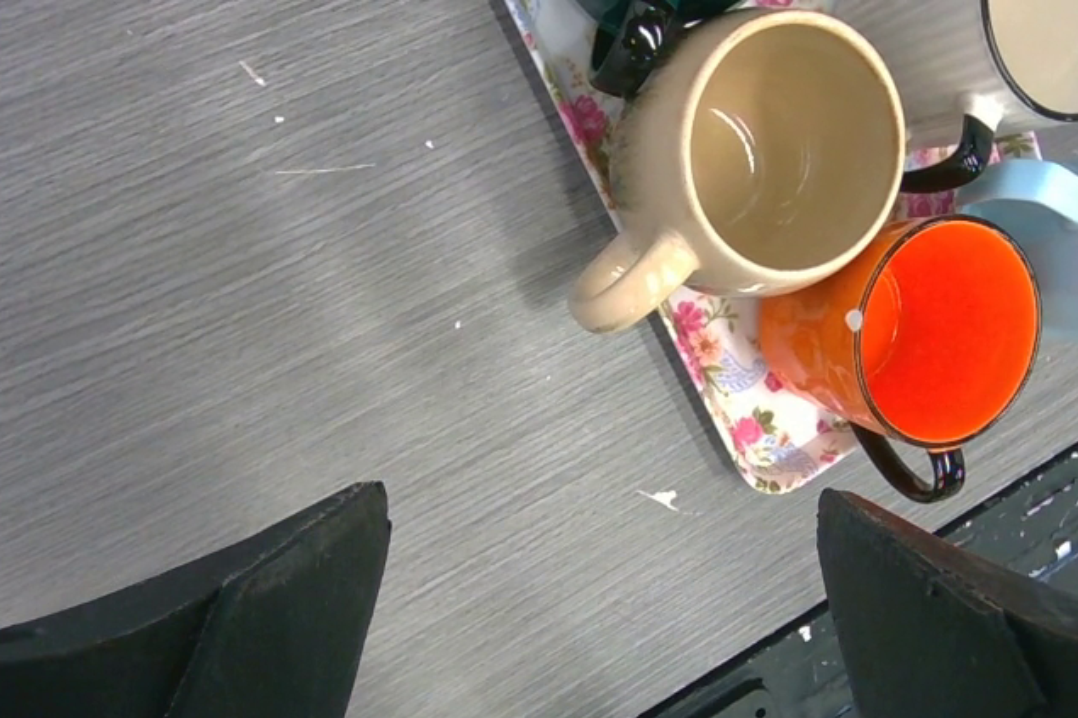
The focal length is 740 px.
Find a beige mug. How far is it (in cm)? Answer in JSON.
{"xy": [754, 170], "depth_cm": 31.2}
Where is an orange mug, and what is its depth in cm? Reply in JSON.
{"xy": [900, 340], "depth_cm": 35.3}
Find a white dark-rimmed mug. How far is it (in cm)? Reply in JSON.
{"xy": [1010, 67], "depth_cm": 25.6}
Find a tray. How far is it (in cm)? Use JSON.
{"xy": [785, 440], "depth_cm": 36.6}
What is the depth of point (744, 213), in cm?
31.6
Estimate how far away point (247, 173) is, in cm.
27.8
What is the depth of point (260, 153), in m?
0.278
